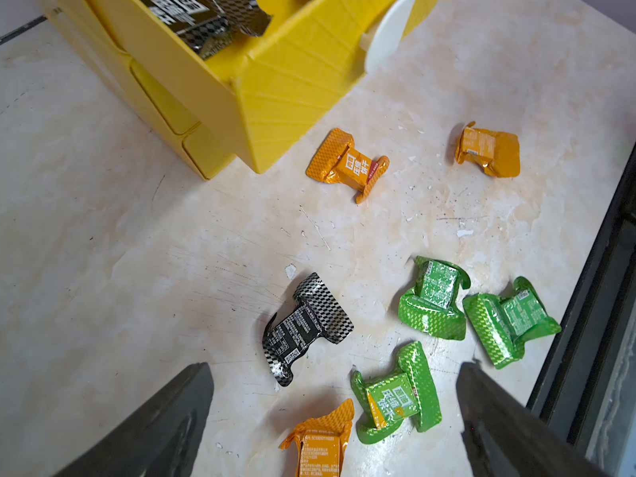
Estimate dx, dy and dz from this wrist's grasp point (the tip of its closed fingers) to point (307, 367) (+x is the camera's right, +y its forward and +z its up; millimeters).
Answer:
(-13, 162, -68)

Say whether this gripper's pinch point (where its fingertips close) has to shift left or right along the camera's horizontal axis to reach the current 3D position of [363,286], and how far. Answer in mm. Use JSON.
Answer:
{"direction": "right", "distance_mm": 45}

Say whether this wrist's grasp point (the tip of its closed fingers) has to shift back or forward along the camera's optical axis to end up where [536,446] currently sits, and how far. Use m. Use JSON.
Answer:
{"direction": "back", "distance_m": 0.036}

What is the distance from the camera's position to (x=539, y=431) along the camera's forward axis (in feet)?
0.210

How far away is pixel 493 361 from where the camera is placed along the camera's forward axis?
0.864ft

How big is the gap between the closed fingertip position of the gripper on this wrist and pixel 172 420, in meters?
0.049

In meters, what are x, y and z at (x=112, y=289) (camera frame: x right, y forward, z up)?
(-0.196, 0.266, -0.045)

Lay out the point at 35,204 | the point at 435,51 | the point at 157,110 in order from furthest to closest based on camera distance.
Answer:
1. the point at 435,51
2. the point at 35,204
3. the point at 157,110

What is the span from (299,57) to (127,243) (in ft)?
0.873

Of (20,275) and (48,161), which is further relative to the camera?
(48,161)

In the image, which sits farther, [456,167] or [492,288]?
[456,167]

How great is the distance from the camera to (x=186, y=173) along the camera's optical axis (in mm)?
302

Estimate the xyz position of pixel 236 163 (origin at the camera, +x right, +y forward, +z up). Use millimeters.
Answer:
(-93, 310, 83)

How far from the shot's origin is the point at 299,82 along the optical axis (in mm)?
111

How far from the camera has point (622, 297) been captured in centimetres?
29.3

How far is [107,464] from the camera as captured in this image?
60mm

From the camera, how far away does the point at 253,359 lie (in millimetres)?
258

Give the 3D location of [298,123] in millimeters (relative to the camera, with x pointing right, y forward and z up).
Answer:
(-10, 134, 55)

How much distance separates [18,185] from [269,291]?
0.279m

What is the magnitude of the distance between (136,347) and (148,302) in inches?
1.46

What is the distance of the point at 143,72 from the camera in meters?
0.168

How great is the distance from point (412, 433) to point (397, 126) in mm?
319

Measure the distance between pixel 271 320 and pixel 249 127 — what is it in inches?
7.24

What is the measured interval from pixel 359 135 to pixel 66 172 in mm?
328

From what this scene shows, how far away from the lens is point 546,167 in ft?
1.116

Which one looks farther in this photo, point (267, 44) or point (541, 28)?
point (541, 28)

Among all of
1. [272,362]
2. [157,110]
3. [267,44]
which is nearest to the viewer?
[267,44]
